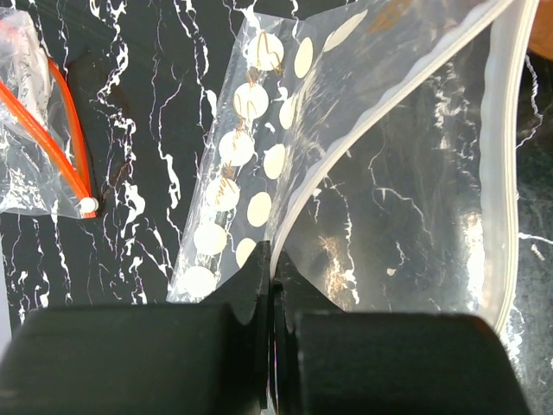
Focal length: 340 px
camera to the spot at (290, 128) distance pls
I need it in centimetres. roughly 28.0cm
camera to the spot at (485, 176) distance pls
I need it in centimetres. roughly 22.3cm
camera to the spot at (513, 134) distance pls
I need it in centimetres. roughly 21.6cm
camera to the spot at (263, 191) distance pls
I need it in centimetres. roughly 29.3cm
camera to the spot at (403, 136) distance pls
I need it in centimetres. roughly 24.2cm
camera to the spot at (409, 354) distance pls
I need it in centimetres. roughly 3.2cm
